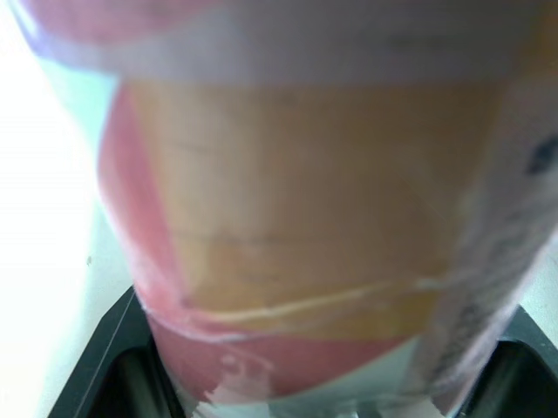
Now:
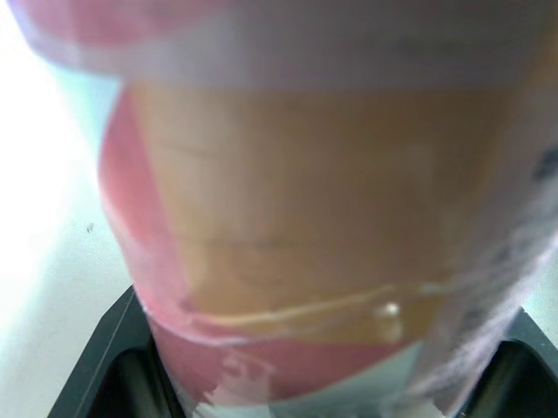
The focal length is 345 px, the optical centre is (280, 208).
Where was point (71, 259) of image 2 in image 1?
[93, 289]
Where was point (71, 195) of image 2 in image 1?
[86, 227]
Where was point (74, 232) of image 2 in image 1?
[92, 263]
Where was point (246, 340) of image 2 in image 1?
moved
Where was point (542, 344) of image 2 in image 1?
on the gripper
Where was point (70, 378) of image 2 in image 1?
on the gripper
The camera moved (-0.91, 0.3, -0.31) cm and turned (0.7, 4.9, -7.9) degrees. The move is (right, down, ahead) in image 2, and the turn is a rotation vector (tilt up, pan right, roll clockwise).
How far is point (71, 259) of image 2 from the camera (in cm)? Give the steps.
Match in image 1: (93, 289)
Lens distortion: small
Without the rotation = (93, 289) rotated by (-0.7, -4.9, 7.9) degrees = (42, 268)
Parallax in x = 42 - 71 = -29 px
Pixels from centre = 42 - 280 = -238 px
Depth = (focal length · move right - pixels from centre · move ahead) / parallax = (345 · (-0.91) - (-238) · (-0.31)) / (-29) = (-313.95 - 73.78) / (-29) = -387.73 / (-29) = 13.4 cm
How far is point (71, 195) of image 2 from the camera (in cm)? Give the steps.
Match in image 1: (86, 227)
Lens distortion: small
Without the rotation = (86, 227) rotated by (-0.7, -4.9, 7.9) degrees = (44, 202)
Parallax in x = 44 - 71 = -27 px
Pixels from centre = 44 - 280 = -236 px
Depth = (focal length · move right - pixels from centre · move ahead) / parallax = (345 · (-0.91) - (-236) · (-0.31)) / (-27) = (-313.95 - 73.16) / (-27) = -387.11 / (-27) = 14.3 cm
